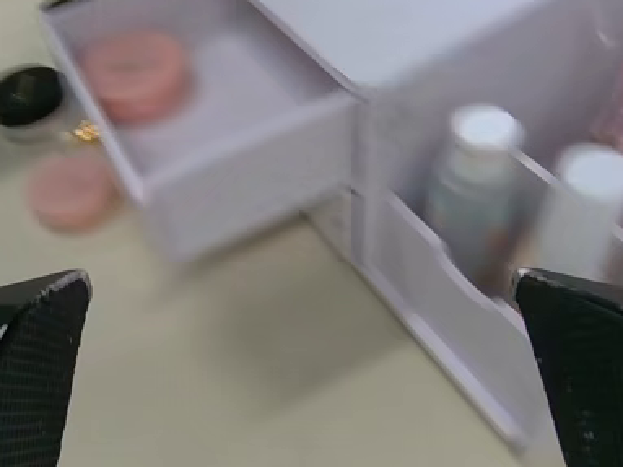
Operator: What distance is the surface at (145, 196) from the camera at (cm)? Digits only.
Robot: 22.9
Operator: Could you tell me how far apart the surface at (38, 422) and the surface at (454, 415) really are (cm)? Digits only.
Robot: 24.3
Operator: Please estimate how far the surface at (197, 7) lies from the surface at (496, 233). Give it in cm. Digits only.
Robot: 20.0
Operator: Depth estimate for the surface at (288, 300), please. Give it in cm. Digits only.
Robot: 33.0
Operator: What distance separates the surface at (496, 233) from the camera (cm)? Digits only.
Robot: 27.0
